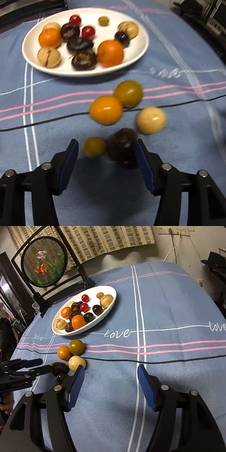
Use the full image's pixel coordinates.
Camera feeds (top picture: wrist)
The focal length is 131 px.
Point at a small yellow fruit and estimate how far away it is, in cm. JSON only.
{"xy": [94, 147], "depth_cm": 14.3}
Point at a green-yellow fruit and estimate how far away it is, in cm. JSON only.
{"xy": [128, 93], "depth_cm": 16.7}
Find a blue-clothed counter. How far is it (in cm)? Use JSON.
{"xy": [0, 143], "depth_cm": 14.3}
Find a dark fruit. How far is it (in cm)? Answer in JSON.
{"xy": [123, 144], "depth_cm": 13.0}
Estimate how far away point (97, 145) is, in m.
0.144
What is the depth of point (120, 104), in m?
0.163
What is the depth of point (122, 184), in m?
0.142
